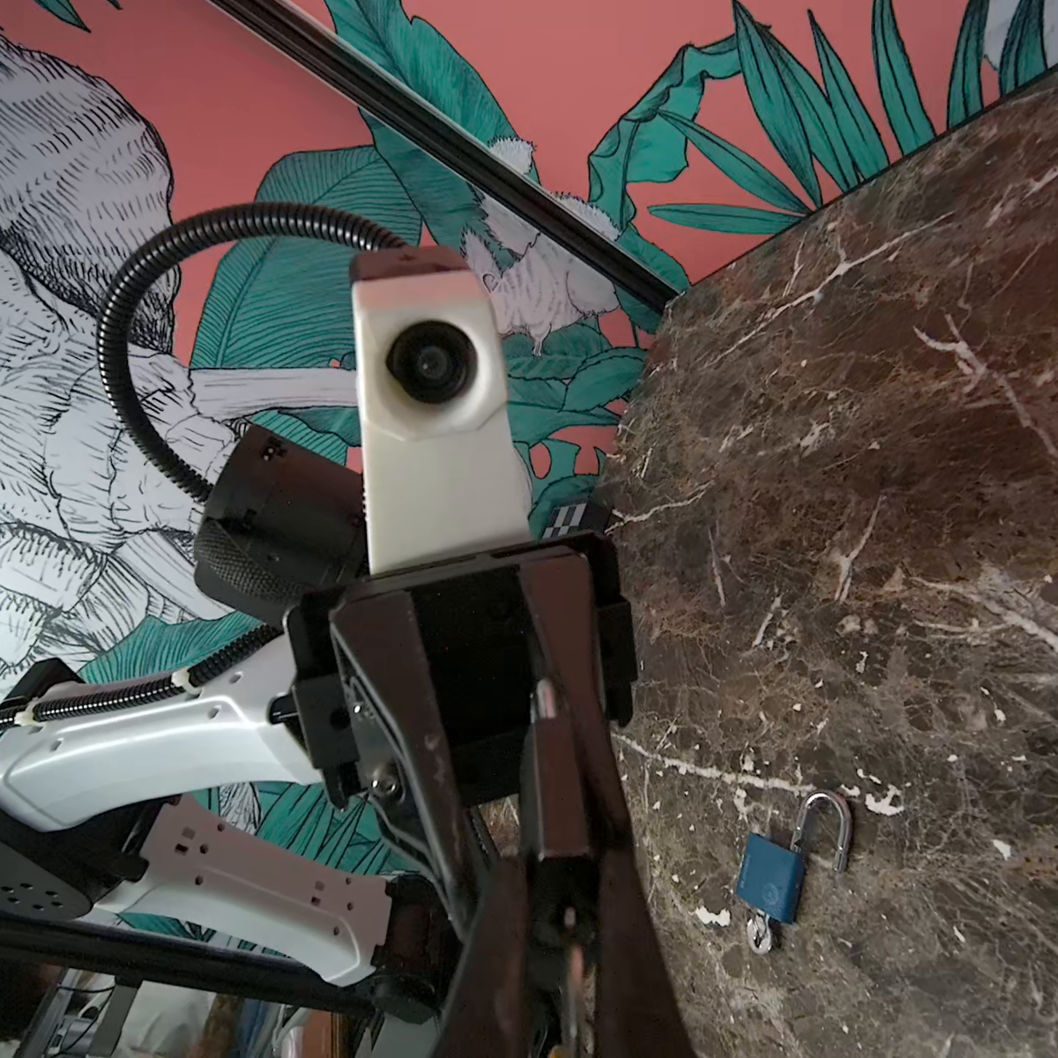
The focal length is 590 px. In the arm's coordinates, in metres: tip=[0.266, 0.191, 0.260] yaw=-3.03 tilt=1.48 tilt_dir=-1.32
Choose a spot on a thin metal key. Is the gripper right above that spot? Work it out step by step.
Thin metal key: at (574, 992)
Spot straight below the gripper: right of the image
Gap right in the image ≈ 0.007 m (as if seen from straight overhead; perspective puts the point's pixel left of the landing spot)
Gap up in the image ≈ -0.016 m
Image right, in the arm's axes = (cos(yaw), sin(yaw)) = (cos(-3.03), sin(-3.03)) = (-0.994, -0.111)
Image up, in the arm's axes = (-sin(yaw), cos(yaw)) = (0.111, -0.994)
Move = gap right · image right + gap up · image up = 0.007 · (-0.994, -0.111) + (-0.016) · (0.111, -0.994) = (-0.009, 0.015) m
Goal = tip + move = (0.266, 0.191) + (-0.009, 0.015) = (0.257, 0.206) m
Length of the move = √((-0.009)² + 0.015²) = 0.017 m
Lined up (within 0.02 m)? 0.017 < 0.02, so yes
